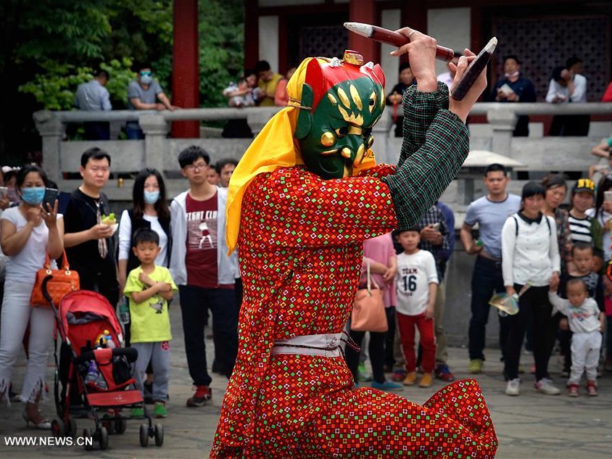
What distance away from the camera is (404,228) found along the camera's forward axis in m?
3.63

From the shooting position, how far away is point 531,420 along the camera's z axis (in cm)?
797

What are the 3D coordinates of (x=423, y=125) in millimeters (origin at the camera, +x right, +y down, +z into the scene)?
(393, -348, 3615)

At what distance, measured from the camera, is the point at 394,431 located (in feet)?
11.3

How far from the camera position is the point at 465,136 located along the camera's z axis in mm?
3542

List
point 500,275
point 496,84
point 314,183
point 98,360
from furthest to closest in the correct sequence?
1. point 496,84
2. point 500,275
3. point 98,360
4. point 314,183

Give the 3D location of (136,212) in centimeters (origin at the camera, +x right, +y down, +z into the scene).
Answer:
(-132, -13, 842)

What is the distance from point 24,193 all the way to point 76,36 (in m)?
10.5

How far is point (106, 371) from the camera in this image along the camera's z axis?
7112mm

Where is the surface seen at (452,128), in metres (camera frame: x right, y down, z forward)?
(0.48, -0.33, 3.51)

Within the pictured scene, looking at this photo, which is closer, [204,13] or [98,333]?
[98,333]

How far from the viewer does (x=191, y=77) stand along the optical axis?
1592cm

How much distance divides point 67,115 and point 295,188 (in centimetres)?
1211

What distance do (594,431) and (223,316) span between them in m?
2.87

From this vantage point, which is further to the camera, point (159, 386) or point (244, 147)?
point (244, 147)

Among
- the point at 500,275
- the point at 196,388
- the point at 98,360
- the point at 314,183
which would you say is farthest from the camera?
the point at 500,275

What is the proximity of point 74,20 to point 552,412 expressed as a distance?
11.1 metres

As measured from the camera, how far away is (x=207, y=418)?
7.88 meters

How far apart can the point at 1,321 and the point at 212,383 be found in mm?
2378

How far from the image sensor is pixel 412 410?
3.46m

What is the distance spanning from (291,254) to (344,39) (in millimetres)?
14600

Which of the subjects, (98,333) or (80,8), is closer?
(98,333)

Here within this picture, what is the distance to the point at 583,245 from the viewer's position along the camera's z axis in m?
9.54
